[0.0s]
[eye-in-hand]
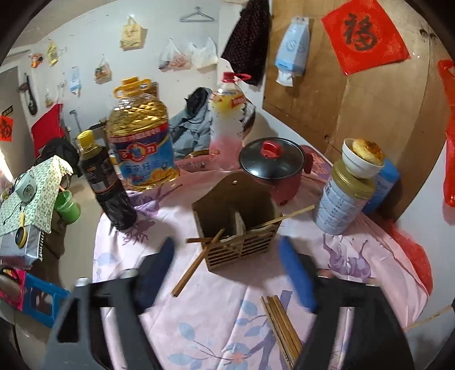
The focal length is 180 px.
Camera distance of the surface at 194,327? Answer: 25.9 centimeters
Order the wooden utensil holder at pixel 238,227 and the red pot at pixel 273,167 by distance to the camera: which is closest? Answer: The wooden utensil holder
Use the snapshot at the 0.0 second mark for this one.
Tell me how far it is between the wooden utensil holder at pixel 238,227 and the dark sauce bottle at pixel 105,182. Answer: 29.1 centimeters
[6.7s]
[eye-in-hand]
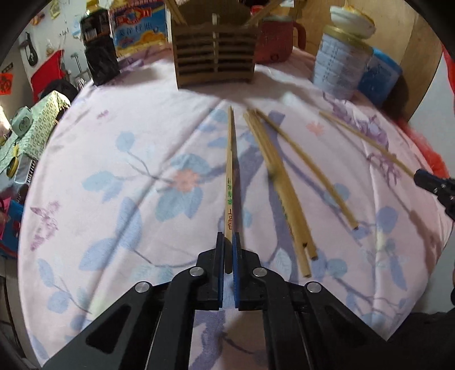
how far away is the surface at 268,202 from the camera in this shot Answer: 16.2 centimeters
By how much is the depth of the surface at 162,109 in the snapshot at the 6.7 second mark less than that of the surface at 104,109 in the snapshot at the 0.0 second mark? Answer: 149.1 centimeters
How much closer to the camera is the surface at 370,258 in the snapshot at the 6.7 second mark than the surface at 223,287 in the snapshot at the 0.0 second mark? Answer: 19.2 centimeters
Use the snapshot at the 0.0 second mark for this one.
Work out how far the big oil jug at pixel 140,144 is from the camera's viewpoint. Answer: 36.2 centimeters
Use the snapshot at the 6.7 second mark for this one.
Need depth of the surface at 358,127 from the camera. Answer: 25.7 centimeters
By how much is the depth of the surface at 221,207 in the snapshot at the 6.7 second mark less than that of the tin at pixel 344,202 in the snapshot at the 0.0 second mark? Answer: 18.9 centimeters
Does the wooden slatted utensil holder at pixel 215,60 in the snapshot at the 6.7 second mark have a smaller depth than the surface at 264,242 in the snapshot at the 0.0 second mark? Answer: Yes
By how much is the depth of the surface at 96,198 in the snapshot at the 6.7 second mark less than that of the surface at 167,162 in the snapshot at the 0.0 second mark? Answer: 29.4 centimeters
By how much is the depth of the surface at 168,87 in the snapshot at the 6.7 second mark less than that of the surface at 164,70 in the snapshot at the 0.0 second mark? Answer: 143.3 centimeters
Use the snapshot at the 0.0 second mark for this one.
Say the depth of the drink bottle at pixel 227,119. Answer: 42.3 centimeters
